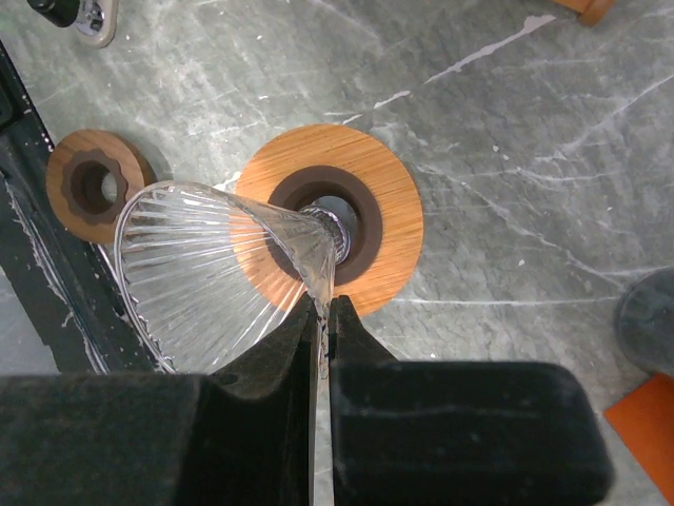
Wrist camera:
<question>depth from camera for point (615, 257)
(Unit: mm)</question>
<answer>320 mm</answer>
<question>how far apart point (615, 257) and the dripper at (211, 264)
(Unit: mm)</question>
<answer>301 mm</answer>
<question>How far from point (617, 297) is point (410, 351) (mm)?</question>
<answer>171 mm</answer>
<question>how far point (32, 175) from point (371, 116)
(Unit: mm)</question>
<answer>333 mm</answer>
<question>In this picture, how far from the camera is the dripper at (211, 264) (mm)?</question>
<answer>191 mm</answer>
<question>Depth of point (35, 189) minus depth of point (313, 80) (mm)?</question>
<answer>64 mm</answer>
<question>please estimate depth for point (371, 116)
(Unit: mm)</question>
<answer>333 mm</answer>
